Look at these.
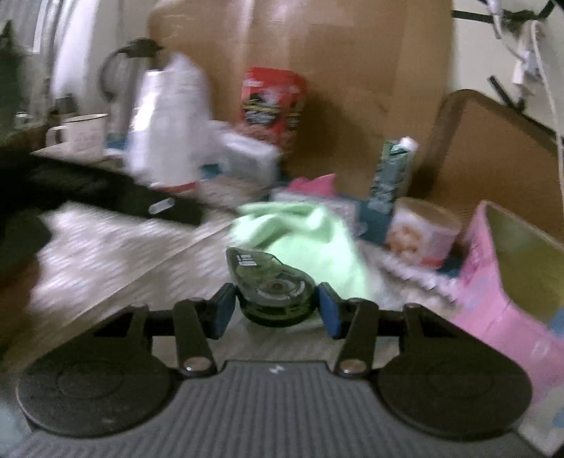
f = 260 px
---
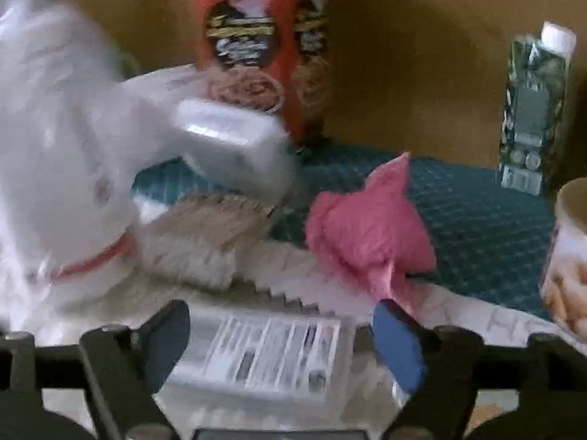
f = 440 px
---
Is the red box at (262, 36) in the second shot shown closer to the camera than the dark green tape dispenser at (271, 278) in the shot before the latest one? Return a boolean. False
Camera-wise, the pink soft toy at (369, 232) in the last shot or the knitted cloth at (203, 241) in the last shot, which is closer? The pink soft toy.
